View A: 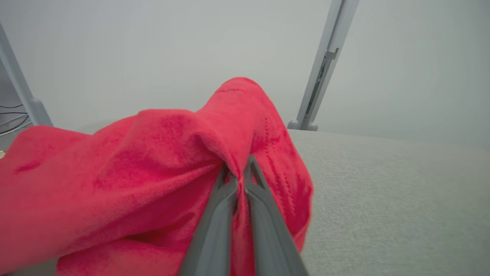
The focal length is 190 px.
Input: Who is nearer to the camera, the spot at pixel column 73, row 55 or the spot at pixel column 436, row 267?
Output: The spot at pixel column 436, row 267
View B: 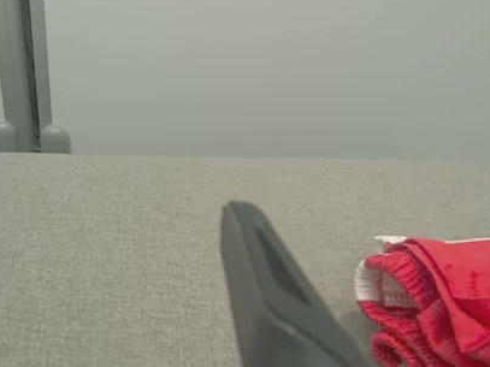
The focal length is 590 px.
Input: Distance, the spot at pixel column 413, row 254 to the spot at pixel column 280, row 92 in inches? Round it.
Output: 20 in
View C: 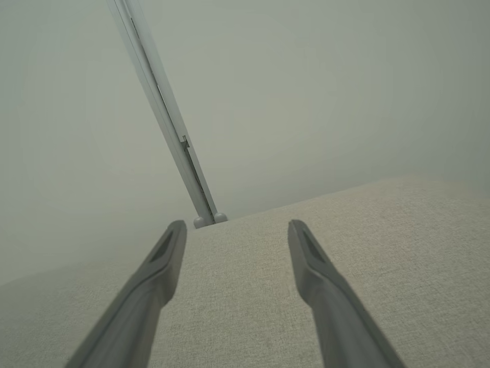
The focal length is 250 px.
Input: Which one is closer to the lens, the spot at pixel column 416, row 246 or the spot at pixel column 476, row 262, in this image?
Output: The spot at pixel column 476, row 262
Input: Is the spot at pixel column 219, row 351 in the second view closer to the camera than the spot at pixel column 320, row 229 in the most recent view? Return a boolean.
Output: True
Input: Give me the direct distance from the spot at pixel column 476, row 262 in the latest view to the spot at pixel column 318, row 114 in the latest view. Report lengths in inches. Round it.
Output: 21 in
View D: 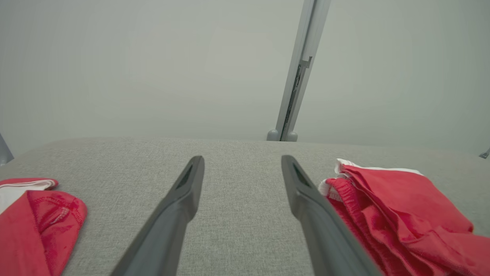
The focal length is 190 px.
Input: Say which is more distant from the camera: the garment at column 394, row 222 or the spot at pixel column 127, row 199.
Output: The spot at pixel column 127, row 199
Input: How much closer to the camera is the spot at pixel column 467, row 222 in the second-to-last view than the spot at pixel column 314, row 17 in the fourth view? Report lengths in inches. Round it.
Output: 10 in
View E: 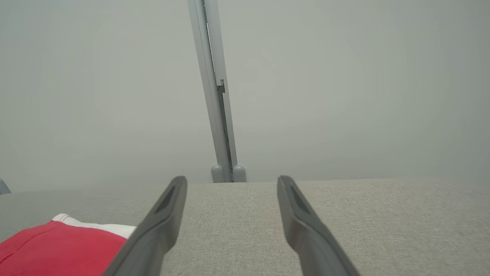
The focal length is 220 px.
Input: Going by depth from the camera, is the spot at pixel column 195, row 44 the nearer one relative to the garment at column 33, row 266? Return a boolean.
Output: False
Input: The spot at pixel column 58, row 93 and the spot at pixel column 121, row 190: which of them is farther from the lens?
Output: The spot at pixel column 58, row 93
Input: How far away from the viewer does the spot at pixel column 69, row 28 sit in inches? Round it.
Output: 24 in
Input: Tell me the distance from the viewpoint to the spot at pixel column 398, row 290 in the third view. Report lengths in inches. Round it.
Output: 10 in
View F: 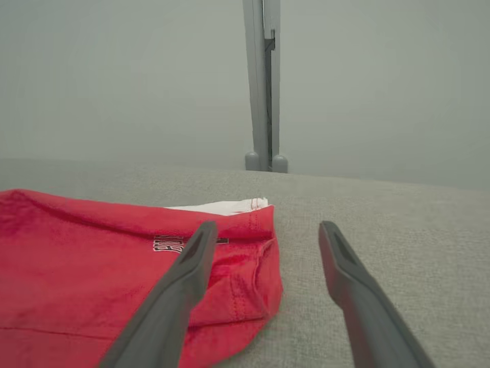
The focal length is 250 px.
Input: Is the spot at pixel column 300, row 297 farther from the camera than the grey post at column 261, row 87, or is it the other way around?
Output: The grey post at column 261, row 87
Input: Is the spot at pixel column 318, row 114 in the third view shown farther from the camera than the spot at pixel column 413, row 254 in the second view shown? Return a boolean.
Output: True
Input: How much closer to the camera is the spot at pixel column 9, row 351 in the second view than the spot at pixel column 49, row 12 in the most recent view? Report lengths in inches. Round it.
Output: 13 in
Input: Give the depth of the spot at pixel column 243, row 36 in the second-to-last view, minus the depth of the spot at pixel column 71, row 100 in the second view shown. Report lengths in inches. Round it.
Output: -7 in
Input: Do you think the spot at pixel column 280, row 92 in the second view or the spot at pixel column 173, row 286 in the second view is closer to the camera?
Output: The spot at pixel column 173, row 286 in the second view
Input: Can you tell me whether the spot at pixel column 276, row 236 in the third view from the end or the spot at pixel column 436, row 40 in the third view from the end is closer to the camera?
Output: The spot at pixel column 276, row 236 in the third view from the end
